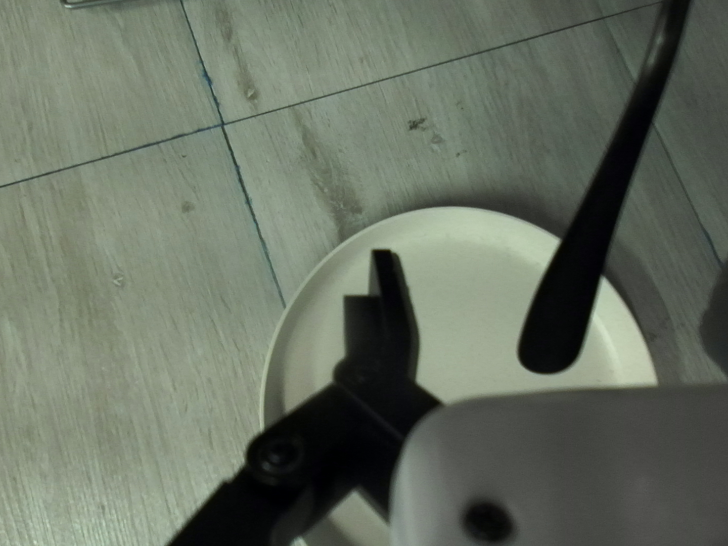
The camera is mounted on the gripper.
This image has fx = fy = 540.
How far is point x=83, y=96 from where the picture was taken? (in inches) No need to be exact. 14 inches
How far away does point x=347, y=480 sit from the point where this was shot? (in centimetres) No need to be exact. 11 centimetres
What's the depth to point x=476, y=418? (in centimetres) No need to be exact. 8 centimetres
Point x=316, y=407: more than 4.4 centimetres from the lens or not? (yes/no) Yes
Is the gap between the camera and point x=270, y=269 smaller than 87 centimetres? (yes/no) Yes
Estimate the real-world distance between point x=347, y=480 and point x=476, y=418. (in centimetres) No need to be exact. 4 centimetres
